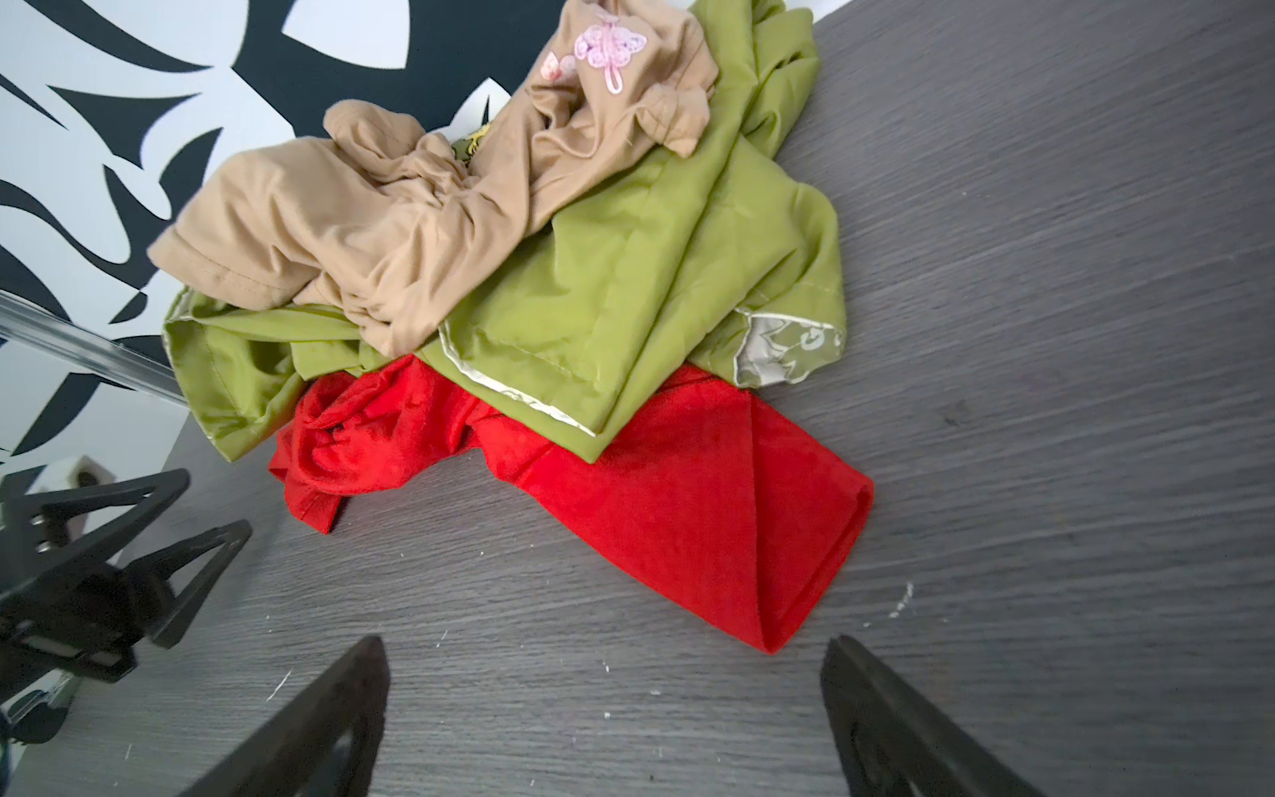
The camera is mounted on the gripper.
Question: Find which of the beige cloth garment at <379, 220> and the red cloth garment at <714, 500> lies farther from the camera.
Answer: beige cloth garment

